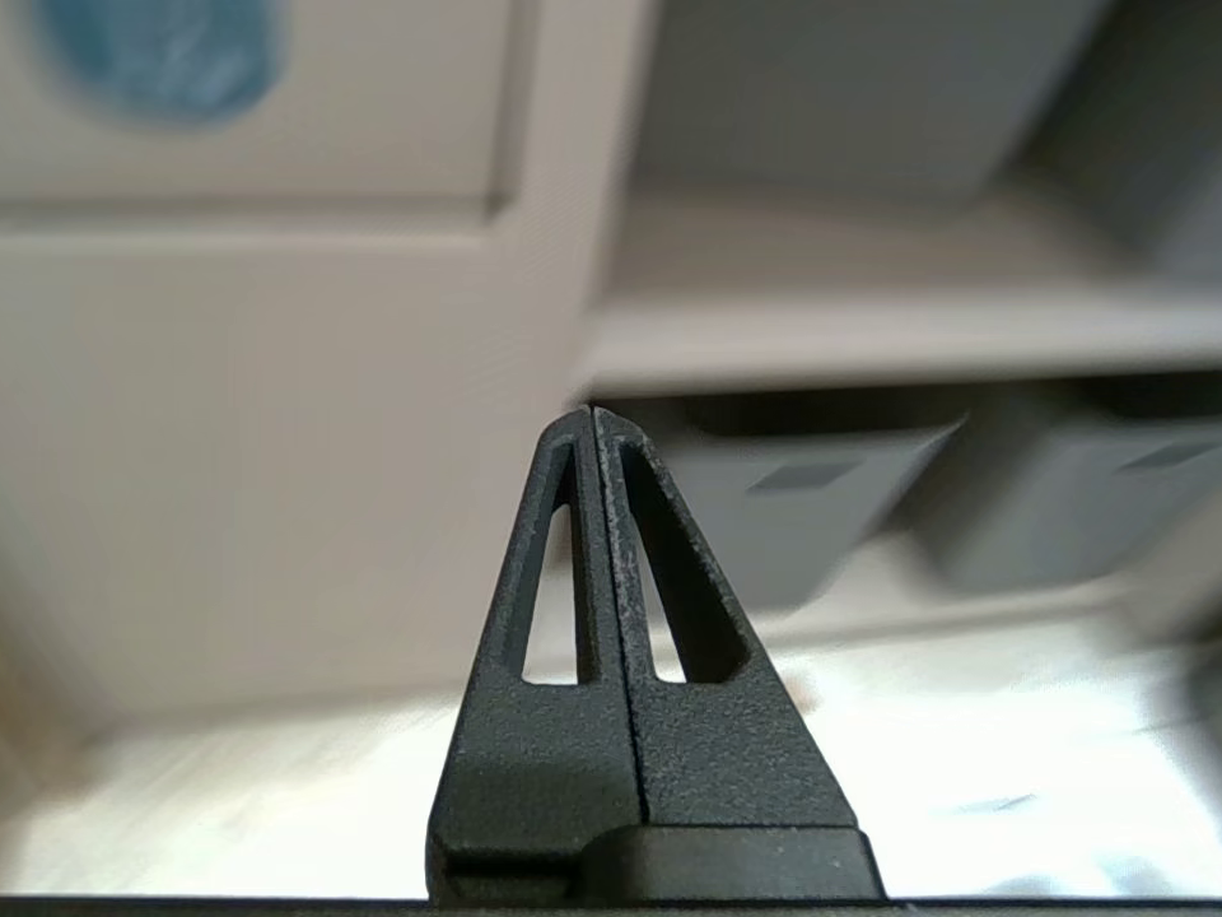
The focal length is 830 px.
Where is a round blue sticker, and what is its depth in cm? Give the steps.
Position in the image: (150, 50)
Endpoints: (50, 63), (280, 63)
Apparent span = 280 − 50 = 230 px
True span ≈ 9.5 cm
Depth = focal length × true span / apparent span = 830 × 9.5 / 230 = 34.3 cm
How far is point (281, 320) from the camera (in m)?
0.461
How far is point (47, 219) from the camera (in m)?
0.395
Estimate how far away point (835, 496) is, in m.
0.741
